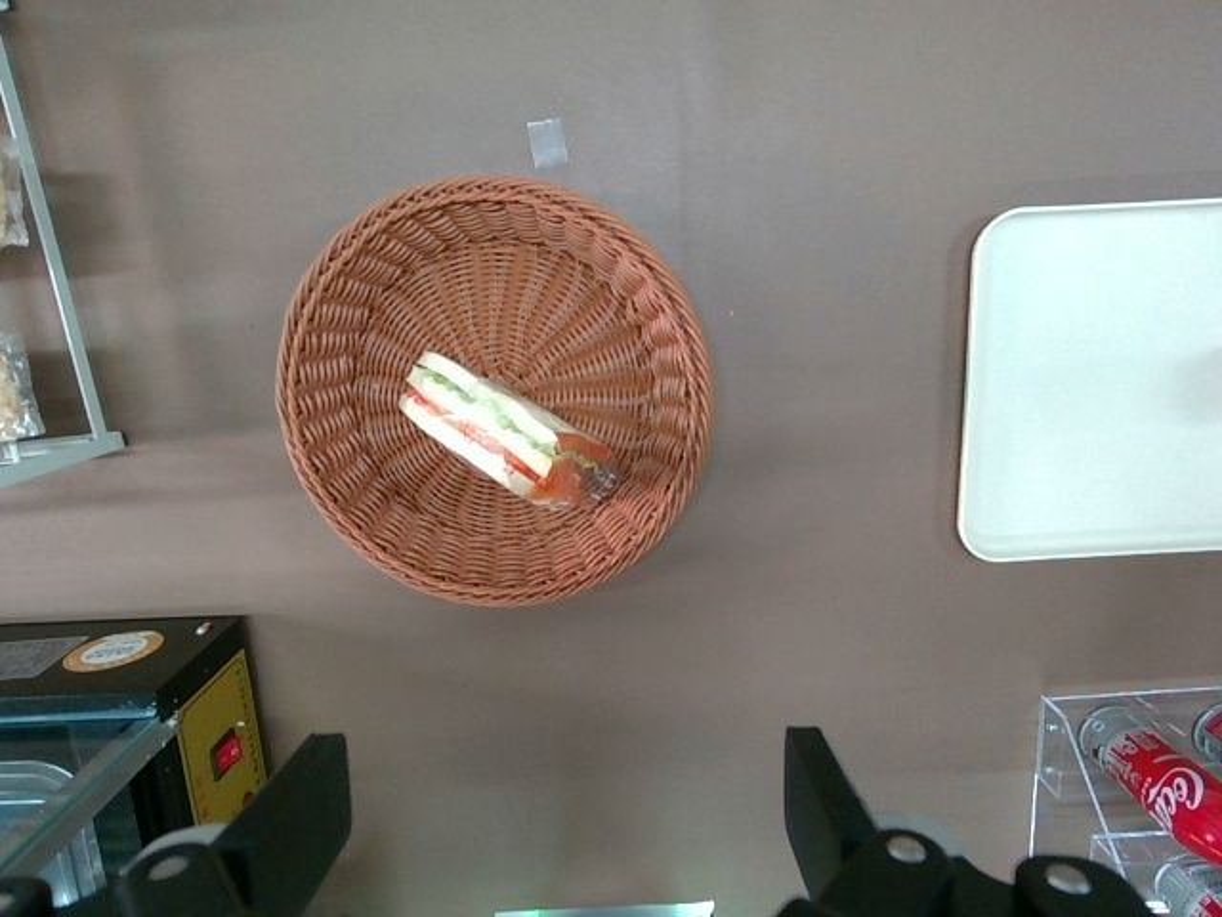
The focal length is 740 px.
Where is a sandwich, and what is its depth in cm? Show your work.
Position in the image: (506, 430)
Endpoints: (484, 473), (528, 401)
Span in the image = √((528 - 484)² + (473 - 401)²) = 84 px
Real span ≈ 5.4 cm
Distance from the camera = focal length · real span / span in the image = 740 · 5.4 / 84 = 47.6 cm
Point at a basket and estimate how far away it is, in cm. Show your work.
Position in the image: (365, 497)
Endpoints: (275, 392), (713, 392)
Span in the image = 713 - 275 = 438 px
Real span ≈ 29.7 cm
Distance from the camera = focal length · real span / span in the image = 740 · 29.7 / 438 = 50.2 cm
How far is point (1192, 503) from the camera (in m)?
0.574
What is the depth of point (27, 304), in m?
0.538
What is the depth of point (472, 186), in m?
0.468
